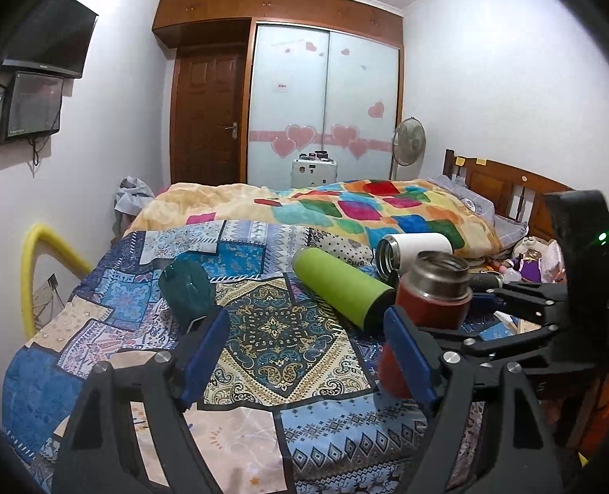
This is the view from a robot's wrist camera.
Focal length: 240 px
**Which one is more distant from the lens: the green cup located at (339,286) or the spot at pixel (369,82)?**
the spot at pixel (369,82)

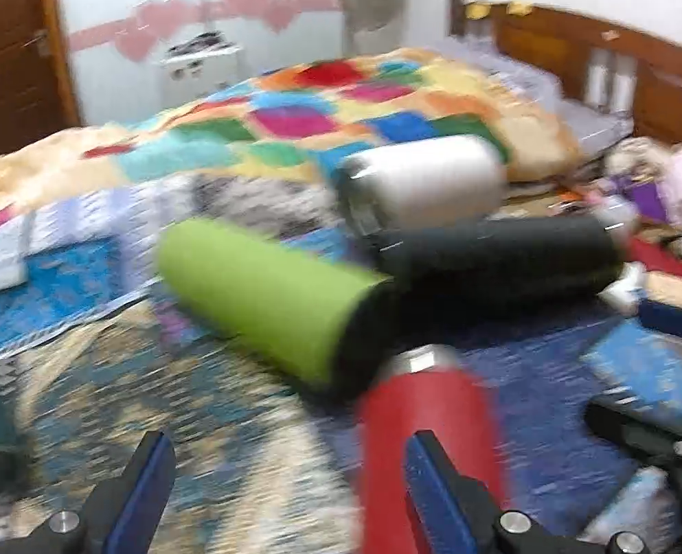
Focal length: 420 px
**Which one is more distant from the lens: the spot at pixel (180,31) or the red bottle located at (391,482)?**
the spot at pixel (180,31)

